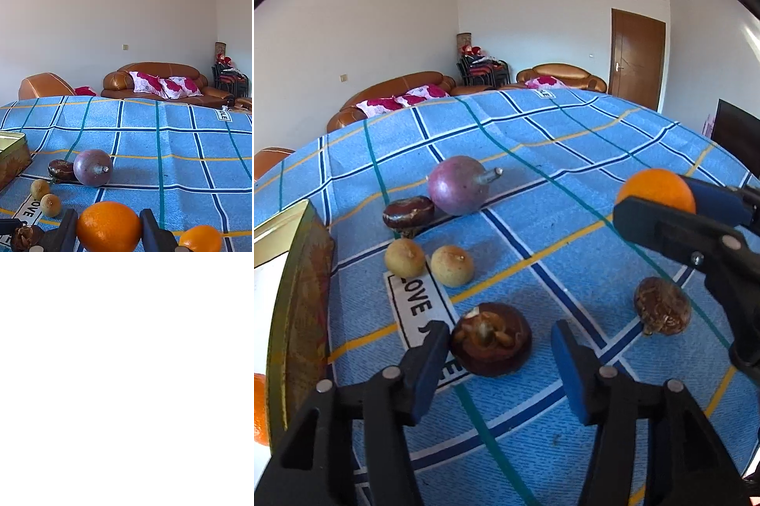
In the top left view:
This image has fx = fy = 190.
How far away does point (59, 46) sit from the point where this was shot? In metres, please.
2.326 m.
Is point (123, 217) less than 0.2 m away from where the picture was taken?
yes
What's the z-distance of point (146, 13) from the camera? In metres, please.
Somewhere near 2.834 m.
camera to point (71, 103) longer than camera to point (10, 184)?
yes
What's the z-distance of point (168, 30) from the camera? In metres, please.
Looks like 3.138 m.
Estimate how far from the lens point (205, 232) is. In metres, please.
The camera is 0.139 m from point (205, 232).
How far off is point (168, 30) from point (123, 217)? In metres, please.
Around 3.631 m.
